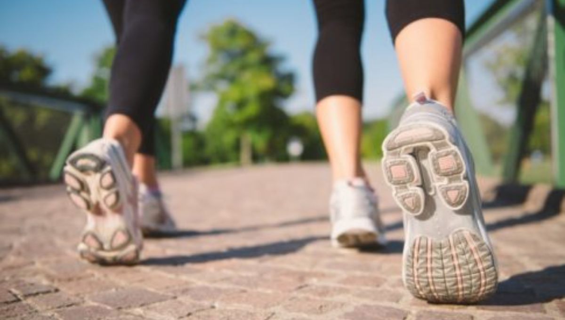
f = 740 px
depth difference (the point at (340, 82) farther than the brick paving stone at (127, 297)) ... 271 mm
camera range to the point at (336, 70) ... 1255 mm
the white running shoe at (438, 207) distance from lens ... 896 mm
